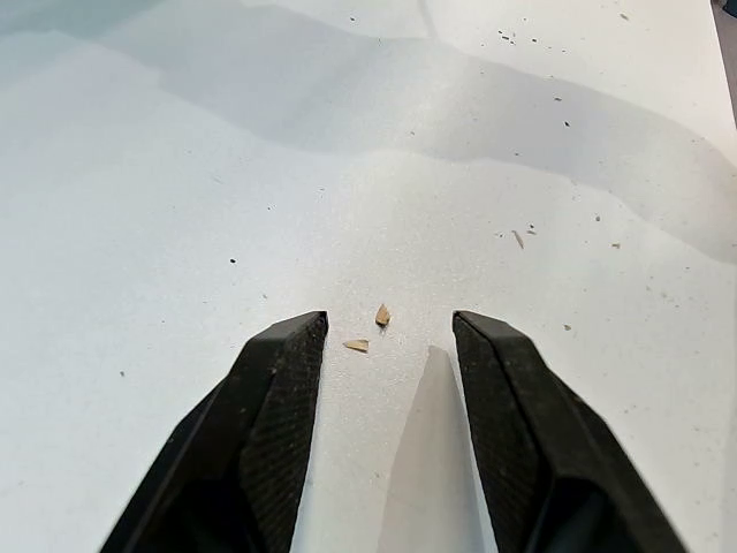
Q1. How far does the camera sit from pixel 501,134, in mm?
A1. 172

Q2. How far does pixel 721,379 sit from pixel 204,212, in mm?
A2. 193

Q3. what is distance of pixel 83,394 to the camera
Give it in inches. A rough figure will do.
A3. 4

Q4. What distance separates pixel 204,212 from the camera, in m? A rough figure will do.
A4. 0.13

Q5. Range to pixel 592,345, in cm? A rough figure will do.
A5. 12

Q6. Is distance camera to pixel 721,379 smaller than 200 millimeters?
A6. yep

